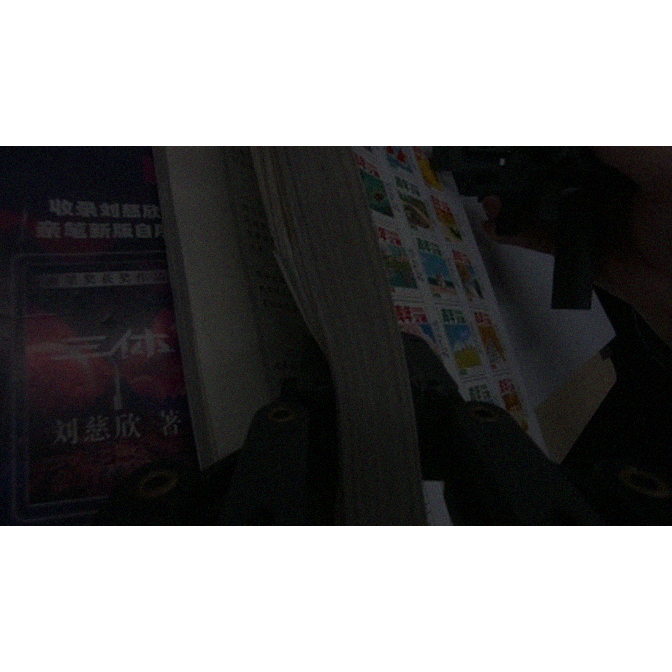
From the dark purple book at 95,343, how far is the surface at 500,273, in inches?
11.2
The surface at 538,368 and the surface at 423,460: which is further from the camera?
surface at 538,368
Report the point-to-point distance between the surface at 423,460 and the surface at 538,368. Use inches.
9.2
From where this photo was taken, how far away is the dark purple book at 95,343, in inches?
3.2
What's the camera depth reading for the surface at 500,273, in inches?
11.2
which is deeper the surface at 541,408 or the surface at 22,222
surface at 541,408
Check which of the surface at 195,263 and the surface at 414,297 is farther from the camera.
surface at 414,297
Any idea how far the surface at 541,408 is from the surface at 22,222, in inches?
12.0
